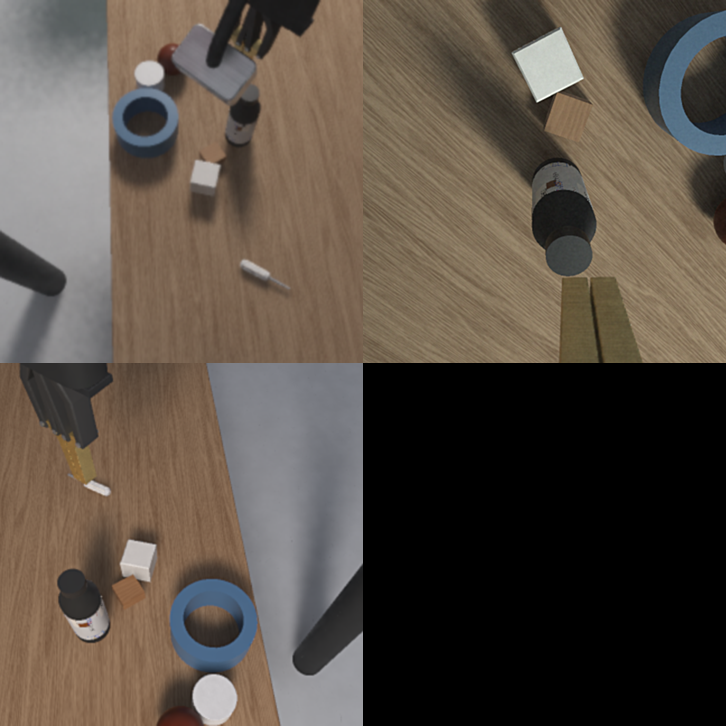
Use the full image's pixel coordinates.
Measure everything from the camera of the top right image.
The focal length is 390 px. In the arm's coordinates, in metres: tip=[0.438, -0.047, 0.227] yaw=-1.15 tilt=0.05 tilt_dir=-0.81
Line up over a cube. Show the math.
Cube: at (547, 64)
Spot straight below the gripper: (553, 128)
Gap right in the image ~ -0.004 m
Gap up in the image ~ 0.053 m
Image right, in the arm's axes = (cos(yaw), sin(yaw)) = (cos(-1.15), sin(-1.15)) = (0.408, -0.913)
Image up, in the arm's axes = (-sin(yaw), cos(yaw)) = (0.913, 0.408)
Move = gap right * image right + gap up * image up = -0.004 * (0.408, -0.913) + 0.053 * (0.913, 0.408) = (0.047, 0.025) m
New position = tip + move = (0.438, -0.047) + (0.047, 0.025) = (0.485, -0.022) m
Length of the move = sqrt(0.047**2 + 0.025**2) = 0.053 m
Lined up already (within 0.02 m)? 0.053 >= 0.02, so no
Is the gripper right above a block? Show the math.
Block: at (567, 115)
Spot straight below the gripper: (553, 128)
Gap right in the image ~ 0.013 m
Gap up in the image ~ 0.011 m
Image right, in the arm's axes = (cos(yaw), sin(yaw)) = (cos(-1.15), sin(-1.15)) = (0.408, -0.913)
Image up, in the arm's axes = (-sin(yaw), cos(yaw)) = (0.913, 0.408)
Move = gap right * image right + gap up * image up = 0.013 * (0.408, -0.913) + 0.011 * (0.913, 0.408) = (0.015, -0.007) m
New position = tip + move = (0.438, -0.047) + (0.015, -0.007) = (0.453, -0.054) m
Length of the move = sqrt(0.015**2 + (-0.007)**2) = 0.017 m
Lined up (within 0.02 m)? 0.017 < 0.02, so yes
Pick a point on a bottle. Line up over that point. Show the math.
Bottle: at (562, 217)
Spot straight below the gripper: (553, 128)
Gap right in the image ~ 0.002 m
Gap up in the image ~ -0.039 m
Image right, in the arm's axes = (cos(yaw), sin(yaw)) = (cos(-1.15), sin(-1.15)) = (0.408, -0.913)
Image up, in the arm's axes = (-sin(yaw), cos(yaw)) = (0.913, 0.408)
Move = gap right * image right + gap up * image up = 0.002 * (0.408, -0.913) + (-0.039) * (0.913, 0.408) = (-0.035, -0.018) m
New position = tip + move = (0.438, -0.047) + (-0.035, -0.018) = (0.403, -0.065) m
Length of the move = sqrt((-0.035)**2 + (-0.018)**2) = 0.039 m
Lined up already (within 0.02 m)? 0.039 >= 0.02, so no
